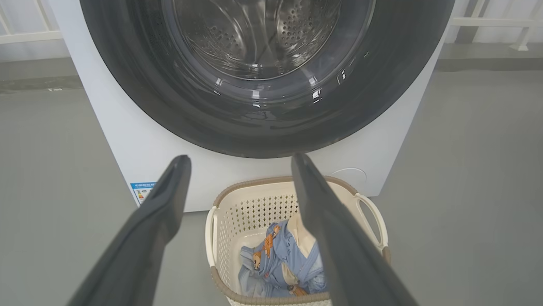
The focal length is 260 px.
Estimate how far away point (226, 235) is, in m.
0.508
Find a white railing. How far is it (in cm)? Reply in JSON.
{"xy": [13, 36], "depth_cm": 99.1}
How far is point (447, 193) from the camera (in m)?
0.627
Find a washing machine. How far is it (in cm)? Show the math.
Pixel: (254, 42)
Edge pixels: (78, 73), (430, 73)
Apparent span = 430 - 78 = 352 px
Physical span ≈ 57.3 cm
Depth = focal length × physical span / apparent span = 260 × 57.3 / 352 = 42.3 cm
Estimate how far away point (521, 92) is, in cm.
102.2
